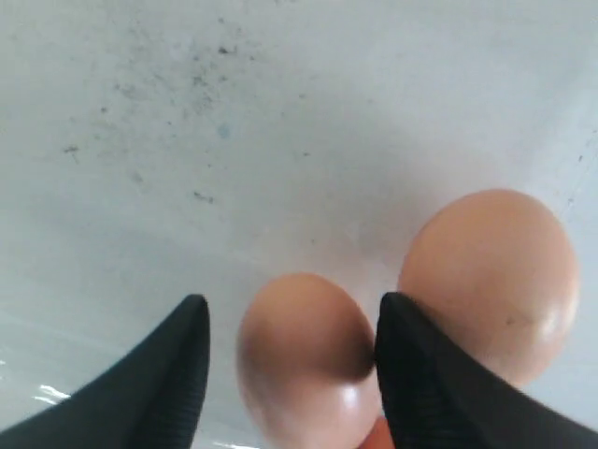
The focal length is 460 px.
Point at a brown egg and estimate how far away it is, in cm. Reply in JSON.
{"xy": [308, 383], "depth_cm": 10.9}
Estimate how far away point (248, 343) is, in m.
0.12
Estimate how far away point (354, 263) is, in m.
0.15
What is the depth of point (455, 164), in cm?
13.7
